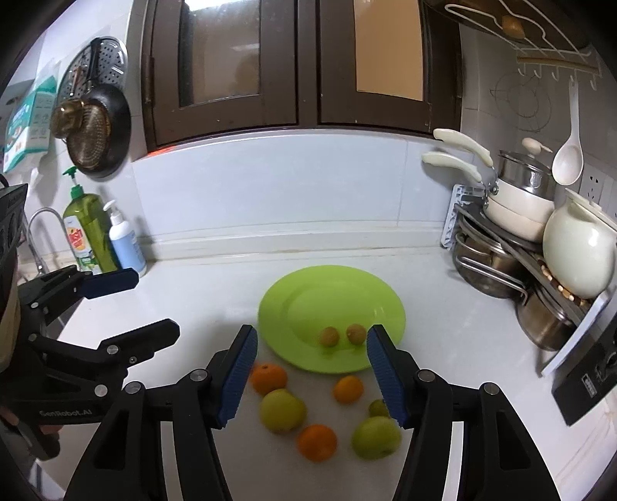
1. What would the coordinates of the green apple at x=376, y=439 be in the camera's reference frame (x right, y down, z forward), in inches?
(2.3, 6.4, 6.7)
